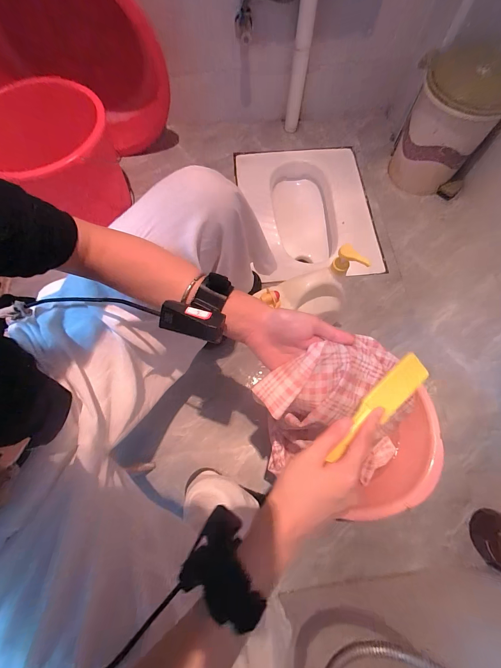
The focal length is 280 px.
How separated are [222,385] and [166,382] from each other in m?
0.230

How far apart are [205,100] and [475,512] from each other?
1.507 meters

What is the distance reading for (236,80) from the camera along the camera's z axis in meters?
0.919

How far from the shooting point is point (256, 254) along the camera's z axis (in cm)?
48.9

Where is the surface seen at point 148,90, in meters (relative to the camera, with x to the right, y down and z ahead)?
(-0.350, -0.841, 0.934)

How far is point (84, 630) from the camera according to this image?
293 millimetres

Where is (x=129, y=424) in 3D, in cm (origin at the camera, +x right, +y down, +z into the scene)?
(-20.0, 14.8, 48.5)

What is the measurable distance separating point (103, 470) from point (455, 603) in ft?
2.228

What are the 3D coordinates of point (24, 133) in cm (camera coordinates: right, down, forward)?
(-64.3, -57.5, 79.7)

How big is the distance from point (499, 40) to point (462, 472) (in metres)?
1.145

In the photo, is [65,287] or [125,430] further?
[125,430]

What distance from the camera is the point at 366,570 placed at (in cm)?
63.2

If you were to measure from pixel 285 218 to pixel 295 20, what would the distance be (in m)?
0.534

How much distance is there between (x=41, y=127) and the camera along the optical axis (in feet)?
2.567

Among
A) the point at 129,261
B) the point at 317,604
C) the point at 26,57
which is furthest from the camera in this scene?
the point at 26,57

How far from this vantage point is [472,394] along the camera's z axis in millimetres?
752

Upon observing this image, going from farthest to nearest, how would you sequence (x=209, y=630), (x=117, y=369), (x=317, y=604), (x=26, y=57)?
(x=26, y=57)
(x=317, y=604)
(x=117, y=369)
(x=209, y=630)

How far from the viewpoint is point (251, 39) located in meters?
0.778

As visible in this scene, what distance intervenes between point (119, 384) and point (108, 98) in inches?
43.76

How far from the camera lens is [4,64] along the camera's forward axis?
86.1 cm

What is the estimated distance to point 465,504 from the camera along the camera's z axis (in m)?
0.659

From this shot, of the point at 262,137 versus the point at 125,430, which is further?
the point at 262,137

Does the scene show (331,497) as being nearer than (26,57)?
Yes
